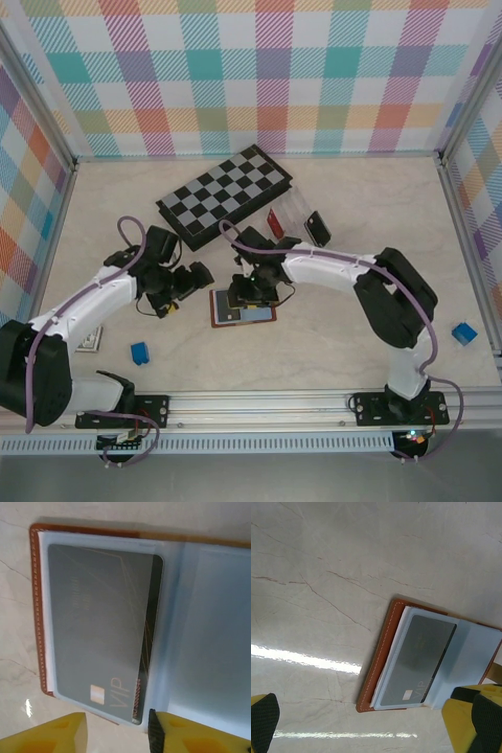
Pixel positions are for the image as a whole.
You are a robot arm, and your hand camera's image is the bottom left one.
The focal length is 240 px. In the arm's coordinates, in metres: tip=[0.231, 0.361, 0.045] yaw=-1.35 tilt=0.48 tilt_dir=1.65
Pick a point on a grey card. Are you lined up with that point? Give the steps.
Grey card: at (100, 628)
Where the gripper would land: (141, 691)
Gap right in the image ≈ -0.021 m
Gap up in the image ≈ 0.029 m
Image right, in the arm's axes = (cos(yaw), sin(yaw)) = (cos(-1.35), sin(-1.35)) = (0.219, -0.976)
Image up, in the arm's axes = (-sin(yaw), cos(yaw)) = (0.976, 0.219)
Move = gap right * image right + gap up * image up = -0.021 * (0.219, -0.976) + 0.029 * (0.976, 0.219) = (0.024, 0.027) m
Goal = tip + move = (0.231, 0.361) + (0.024, 0.027) = (0.255, 0.388) m
Length of the move = sqrt(0.024^2 + 0.027^2) = 0.036 m
Lined up (within 0.02 m)? 0.036 >= 0.02, so no
